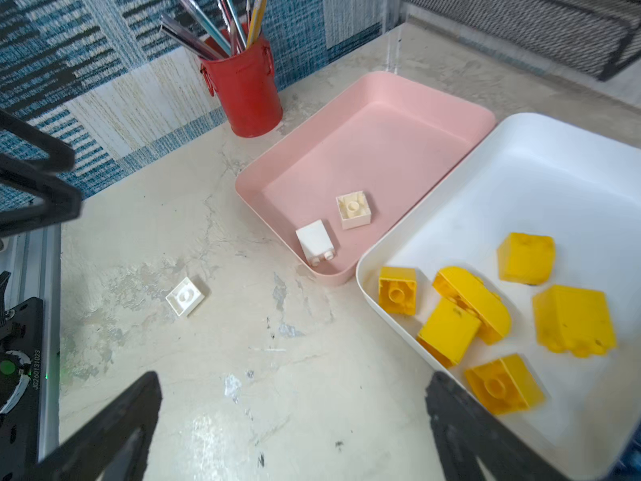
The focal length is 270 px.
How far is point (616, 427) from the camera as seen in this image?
206 millimetres

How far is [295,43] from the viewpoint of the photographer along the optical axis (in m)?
0.507

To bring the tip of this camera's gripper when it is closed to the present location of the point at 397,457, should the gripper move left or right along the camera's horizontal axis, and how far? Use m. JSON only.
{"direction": "right", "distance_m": 0.067}

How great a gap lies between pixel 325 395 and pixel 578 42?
380 mm

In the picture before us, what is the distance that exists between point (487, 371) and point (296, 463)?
0.162 m

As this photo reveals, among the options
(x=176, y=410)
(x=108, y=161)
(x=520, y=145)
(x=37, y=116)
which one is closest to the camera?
(x=176, y=410)

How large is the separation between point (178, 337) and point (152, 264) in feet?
0.351

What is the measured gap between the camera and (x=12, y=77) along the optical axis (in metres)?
0.328

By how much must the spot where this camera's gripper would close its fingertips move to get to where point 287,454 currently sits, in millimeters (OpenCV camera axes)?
(-18, 114, 127)

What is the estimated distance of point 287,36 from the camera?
493 millimetres

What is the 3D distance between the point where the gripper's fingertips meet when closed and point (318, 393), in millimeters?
165

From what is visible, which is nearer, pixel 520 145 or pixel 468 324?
pixel 468 324

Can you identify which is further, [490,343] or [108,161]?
[108,161]

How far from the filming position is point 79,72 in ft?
1.192

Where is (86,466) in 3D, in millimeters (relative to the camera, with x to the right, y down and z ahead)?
(-54, 48, 57)

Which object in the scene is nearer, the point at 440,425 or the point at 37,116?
the point at 440,425

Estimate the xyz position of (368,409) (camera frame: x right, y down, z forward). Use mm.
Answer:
(39, 131, 231)

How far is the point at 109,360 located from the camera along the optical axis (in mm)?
276

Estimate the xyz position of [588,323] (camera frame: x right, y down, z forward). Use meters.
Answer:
(0.191, 0.056, 0.214)

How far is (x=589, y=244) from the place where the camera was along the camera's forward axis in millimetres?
276

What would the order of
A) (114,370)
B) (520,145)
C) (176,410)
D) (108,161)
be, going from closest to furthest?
(176,410)
(114,370)
(520,145)
(108,161)

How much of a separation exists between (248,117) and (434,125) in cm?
26.5

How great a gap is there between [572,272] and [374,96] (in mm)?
312

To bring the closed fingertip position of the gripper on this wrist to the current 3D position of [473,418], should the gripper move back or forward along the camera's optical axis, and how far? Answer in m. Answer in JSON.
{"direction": "back", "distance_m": 0.017}

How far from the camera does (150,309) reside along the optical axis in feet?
0.983

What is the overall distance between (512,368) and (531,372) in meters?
0.036

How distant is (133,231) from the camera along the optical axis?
0.363 meters
